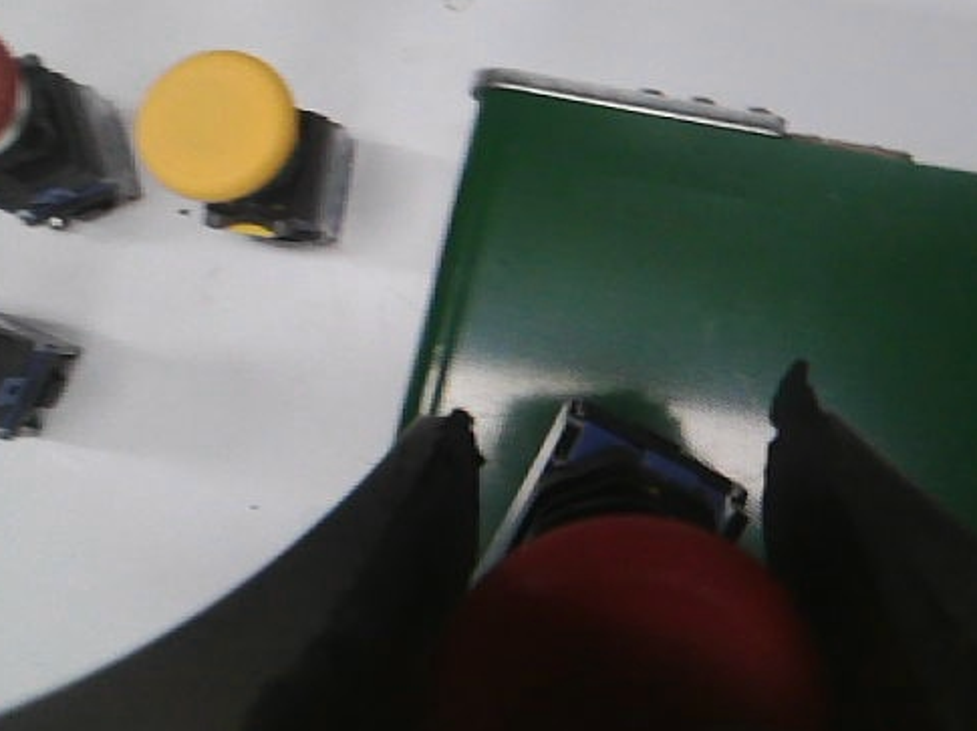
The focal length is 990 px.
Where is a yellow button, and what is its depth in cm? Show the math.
Position in the image: (220, 117)
Opposite edges: (162, 182), (273, 71)
Apparent size = √((273 − 162)² + (182 − 71)²) = 157 px
Actual size ≈ 3.8 cm
Distance = focal length × actual size / apparent size = 990 × 3.8 / 157 = 24.0 cm
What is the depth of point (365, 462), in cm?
30.1
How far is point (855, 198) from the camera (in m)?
0.246
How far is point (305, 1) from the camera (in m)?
0.326
